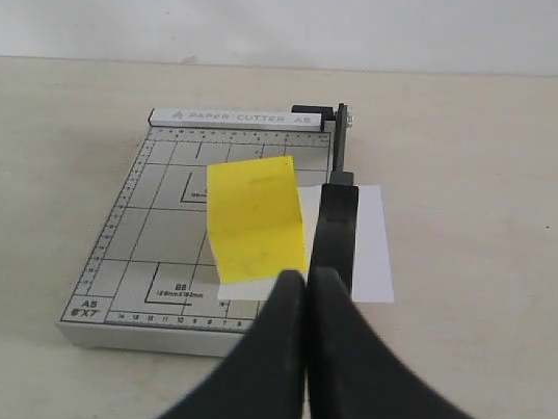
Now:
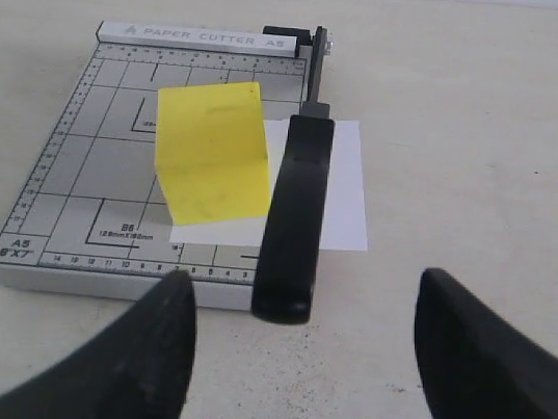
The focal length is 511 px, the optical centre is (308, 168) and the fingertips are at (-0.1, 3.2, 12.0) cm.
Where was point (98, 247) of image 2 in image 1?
[155, 306]
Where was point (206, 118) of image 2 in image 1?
[248, 188]
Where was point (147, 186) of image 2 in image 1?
[196, 250]
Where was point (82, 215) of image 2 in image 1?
[141, 278]
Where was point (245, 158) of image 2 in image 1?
[284, 221]
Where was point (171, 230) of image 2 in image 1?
[219, 288]
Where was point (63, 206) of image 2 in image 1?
[125, 270]
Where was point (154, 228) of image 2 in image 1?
[203, 287]
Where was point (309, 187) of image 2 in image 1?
[340, 245]
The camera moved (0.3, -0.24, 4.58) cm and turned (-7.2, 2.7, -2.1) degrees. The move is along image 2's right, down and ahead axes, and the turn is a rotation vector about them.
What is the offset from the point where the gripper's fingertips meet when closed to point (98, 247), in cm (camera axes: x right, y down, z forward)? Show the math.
Same point in image 1: (155, 306)
Lens distortion: small
Corrected for the turn = (155, 306) rotated by (7.2, -2.7, 2.1) degrees = (129, 235)
Disparity in x = 129 - 98 = 31 px
Pixels from centre = 129 - 308 = -179 px
Depth = (focal length · move right - pixels from centre · move ahead) / disparity = (511 · 0.3 - (-179) · 4.58) / 31 = (153.3 - (-819.82)) / 31 = 973.12 / 31 = 31.4 cm
Right of the camera = (x - centre x) · depth / focal length = (98 - 308) · 31.4 / 511 = -12.9 cm
Down from the camera = (y - centre y) · depth / focal length = (247 - 168) · 31.4 / 511 = 4.9 cm
From the fingertips = (right, down, depth) - fingertips = (-12.9, 4.9, 31.4) - (-0.1, 3.2, 12.0) = (-12.8, 1.7, 19.4) cm
Between the fingers? no
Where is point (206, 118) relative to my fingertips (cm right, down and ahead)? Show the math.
Same point in image 1: (248, 188)
Lens distortion: small
Corrected for the turn = (248, 188) rotated by (7.2, -2.7, 2.1) degrees = (224, 121)
Disparity in x = 224 - 206 = 18 px
Pixels from centre = 224 - 308 = -84 px
Depth = (focal length · move right - pixels from centre · move ahead) / disparity = (511 · 0.3 - (-84) · 4.58) / 18 = (153.3 - (-384.72)) / 18 = 538.02 / 18 = 29.9 cm
Right of the camera = (x - centre x) · depth / focal length = (206 - 308) · 29.9 / 511 = -6.0 cm
Down from the camera = (y - centre y) · depth / focal length = (118 - 168) · 29.9 / 511 = -2.9 cm
From the fingertips = (right, down, depth) - fingertips = (-6.0, -2.9, 29.9) - (-0.1, 3.2, 12.0) = (-5.9, -6.1, 17.9) cm
Between the fingers? no
